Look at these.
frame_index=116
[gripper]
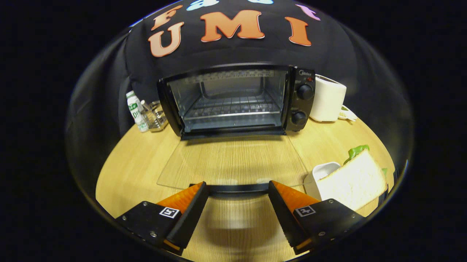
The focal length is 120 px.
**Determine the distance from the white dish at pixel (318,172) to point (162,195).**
30.3 cm

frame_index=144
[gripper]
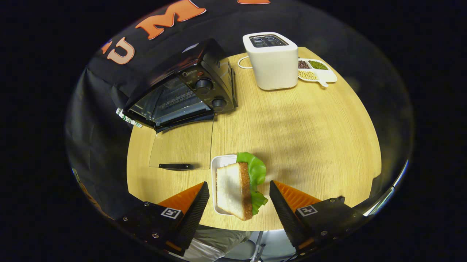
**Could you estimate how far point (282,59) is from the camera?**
19.7 cm

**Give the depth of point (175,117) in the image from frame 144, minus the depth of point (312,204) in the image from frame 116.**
28.7 cm

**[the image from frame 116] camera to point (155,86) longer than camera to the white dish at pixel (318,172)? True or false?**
True

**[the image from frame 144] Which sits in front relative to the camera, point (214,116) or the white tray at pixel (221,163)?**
The white tray at pixel (221,163)

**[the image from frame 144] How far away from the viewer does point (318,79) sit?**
27.0 cm

